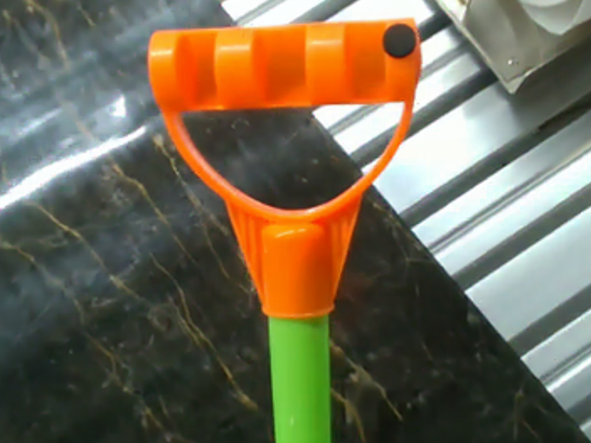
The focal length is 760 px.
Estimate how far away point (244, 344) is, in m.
0.357
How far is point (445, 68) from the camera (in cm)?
39.6
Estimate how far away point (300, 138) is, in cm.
38.4
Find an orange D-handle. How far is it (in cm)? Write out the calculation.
Pixel: (308, 64)
Edge pixels: (282, 27), (296, 318)
Size in pixels = sqrt((296 - 282)^2 + (318 - 27)^2) = 291 px
True size: about 5.5 cm
Distance from the camera = focal length * true size / size in pixels = 760 * 5.5 / 291 = 14.4 cm
